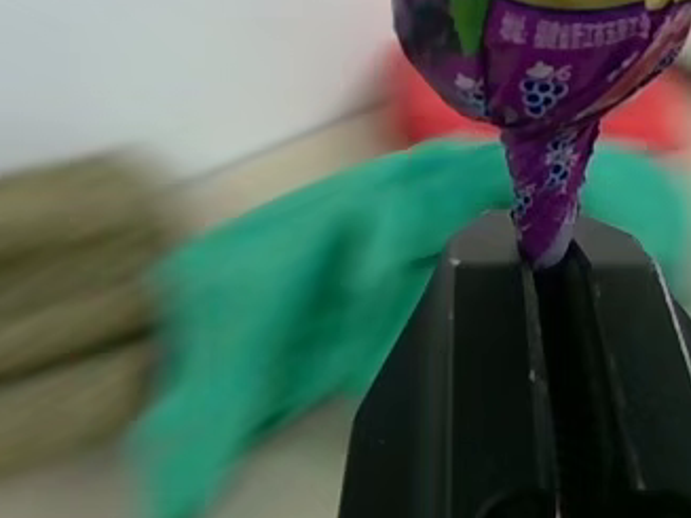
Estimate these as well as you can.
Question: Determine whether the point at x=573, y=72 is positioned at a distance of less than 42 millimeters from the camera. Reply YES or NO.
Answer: NO

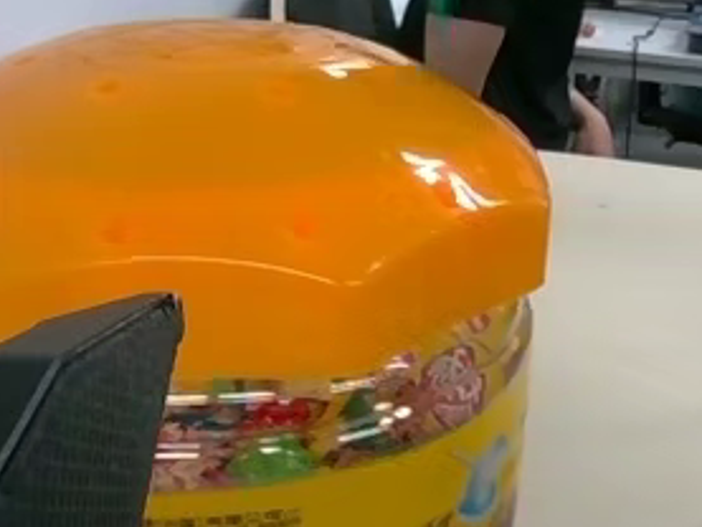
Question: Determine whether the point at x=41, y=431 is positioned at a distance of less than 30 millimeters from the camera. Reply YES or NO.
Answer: NO

